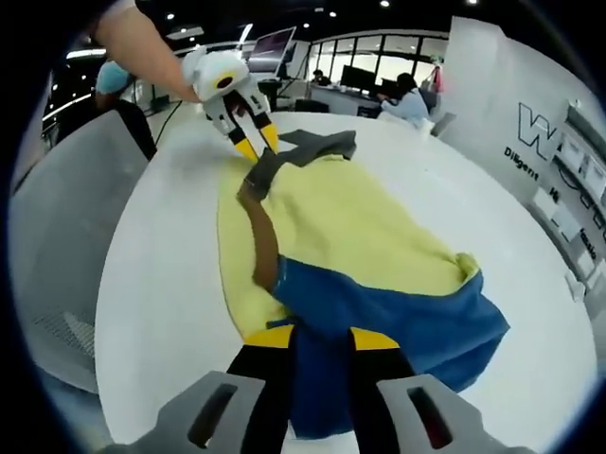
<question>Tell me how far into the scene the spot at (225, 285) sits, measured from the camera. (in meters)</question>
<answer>0.147</answer>
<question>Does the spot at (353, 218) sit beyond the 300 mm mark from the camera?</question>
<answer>no</answer>
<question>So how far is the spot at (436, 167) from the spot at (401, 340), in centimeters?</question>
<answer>48.4</answer>
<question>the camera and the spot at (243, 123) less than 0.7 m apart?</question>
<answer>yes</answer>
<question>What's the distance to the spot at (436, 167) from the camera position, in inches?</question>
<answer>17.2</answer>
